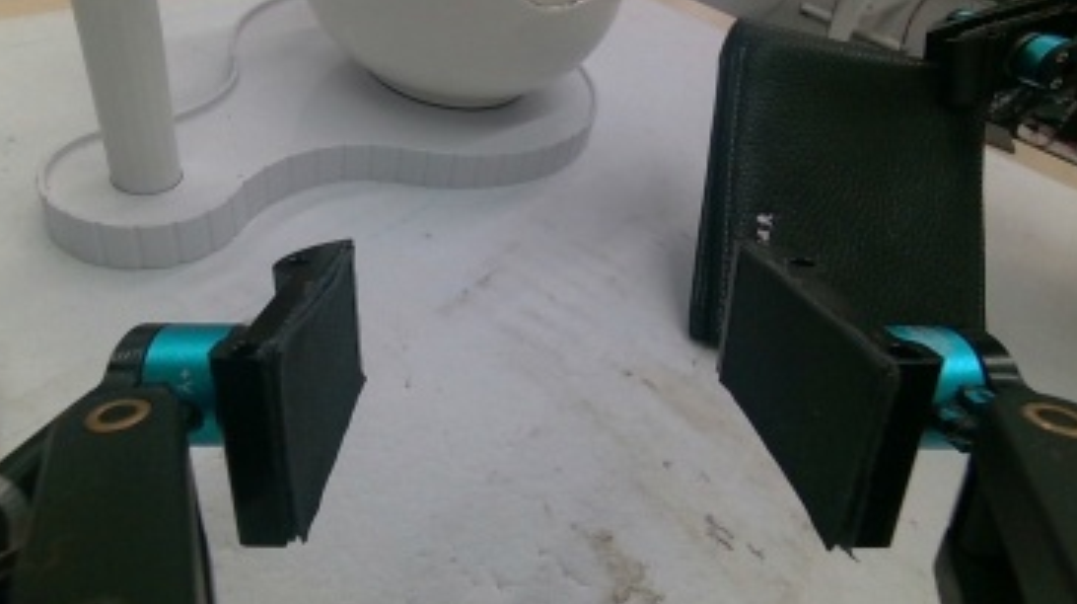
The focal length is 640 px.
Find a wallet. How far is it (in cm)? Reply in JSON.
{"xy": [844, 155], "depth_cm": 21.7}
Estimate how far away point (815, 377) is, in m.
0.075
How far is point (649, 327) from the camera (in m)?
0.214
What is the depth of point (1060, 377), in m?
0.244
